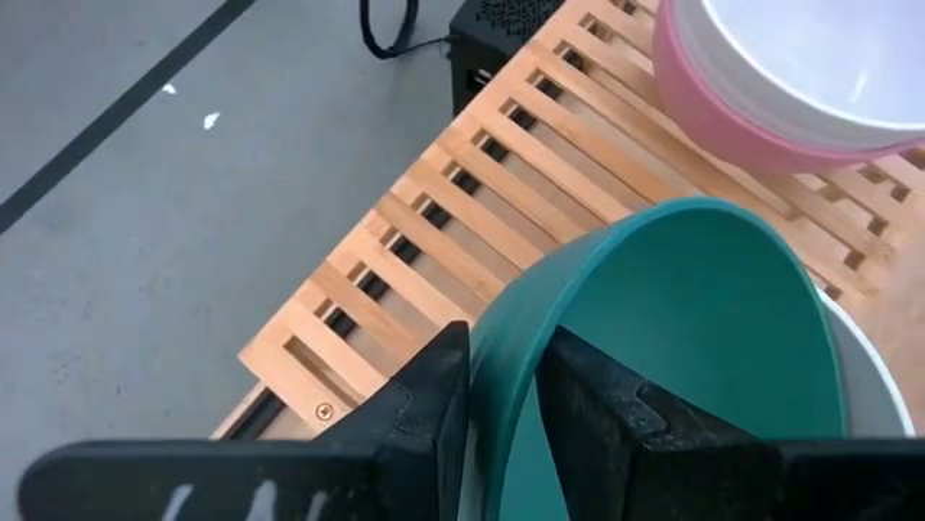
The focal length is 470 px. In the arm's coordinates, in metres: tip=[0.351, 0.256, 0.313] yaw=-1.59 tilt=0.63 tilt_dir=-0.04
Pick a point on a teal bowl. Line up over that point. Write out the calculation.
Teal bowl: pixel (680, 287)
Spot straight below the gripper: (509, 347)
Gap right in the image ≈ 0.064 m
Gap up in the image ≈ 0.025 m
Image right, in the arm's axes = (cos(yaw), sin(yaw)) = (cos(-1.59), sin(-1.59)) = (-0.019, -1.000)
Image up, in the arm's axes = (-sin(yaw), cos(yaw)) = (1.000, -0.019)
Move = gap right × image right + gap up × image up = 0.064 × (-0.019, -1.000) + 0.025 × (1.000, -0.019) = (0.024, -0.064) m
New position = tip + move = (0.351, 0.256) + (0.024, -0.064) = (0.375, 0.192) m
Distance to move = √(0.024² + (-0.064)²) = 0.068 m
Lined up already (within 0.02 m)? 0.068 ≥ 0.02, so no
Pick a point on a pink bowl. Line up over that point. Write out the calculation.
Pink bowl: pixel (720, 130)
Spot straight below the gripper: (509, 347)
Gap right in the image ≈ 0.111 m
Gap up in the image ≈ 0.110 m
Image right, in the arm's axes = (cos(yaw), sin(yaw)) = (cos(-1.59), sin(-1.59)) = (-0.019, -1.000)
Image up, in the arm's axes = (-sin(yaw), cos(yaw)) = (1.000, -0.019)
Move = gap right × image right + gap up × image up = 0.111 × (-0.019, -1.000) + 0.110 × (1.000, -0.019) = (0.108, -0.113) m
New position = tip + move = (0.351, 0.256) + (0.108, -0.113) = (0.459, 0.143) m
Distance to move = √(0.108² + (-0.113)²) = 0.156 m
Lined up already (within 0.02 m)? 0.156 ≥ 0.02, so no
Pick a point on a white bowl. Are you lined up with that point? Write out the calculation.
White bowl: pixel (811, 64)
Spot straight below the gripper: (509, 347)
Gap right in the image ≈ 0.176 m
Gap up in the image ≈ 0.160 m
Image right, in the arm's axes = (cos(yaw), sin(yaw)) = (cos(-1.59), sin(-1.59)) = (-0.019, -1.000)
Image up, in the arm's axes = (-sin(yaw), cos(yaw)) = (1.000, -0.019)
Move = gap right × image right + gap up × image up = 0.176 × (-0.019, -1.000) + 0.160 × (1.000, -0.019) = (0.157, -0.179) m
New position = tip + move = (0.351, 0.256) + (0.157, -0.179) = (0.508, 0.077) m
Distance to move = √(0.157² + (-0.179)²) = 0.238 m
Lined up (within 0.02 m)? 0.238 ≥ 0.02, so no
